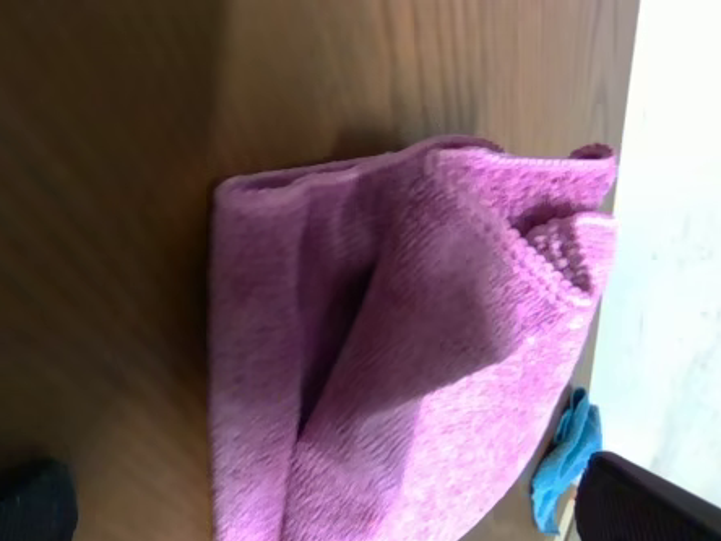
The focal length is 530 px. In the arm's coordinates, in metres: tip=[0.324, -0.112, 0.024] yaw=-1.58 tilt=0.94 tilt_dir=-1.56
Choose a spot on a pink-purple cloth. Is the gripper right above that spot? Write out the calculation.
Pink-purple cloth: pixel (413, 260)
Going straight down, the gripper lands at: (170, 400)
Offset right in the picture ≈ 0.037 m
Offset up in the picture ≈ 0.030 m
Picture right, in the arm's axes = (cos(yaw), sin(yaw)) = (cos(-1.58), sin(-1.58)) = (-0.009, -1.000)
Picture up, in the arm's axes = (-sin(yaw), cos(yaw)) = (1.000, -0.009)
Move = offset right * picture right + offset up * picture up = 0.037 * (-0.009, -1.000) + 0.030 * (1.000, -0.009) = (0.030, -0.037) m
New position = tip + move = (0.324, -0.112) + (0.030, -0.037) = (0.354, -0.149) m
Length of the move = sqrt(0.030^2 + (-0.037)^2) = 0.048 m
Lined up (within 0.02 m)? 0.048 >= 0.02, so no
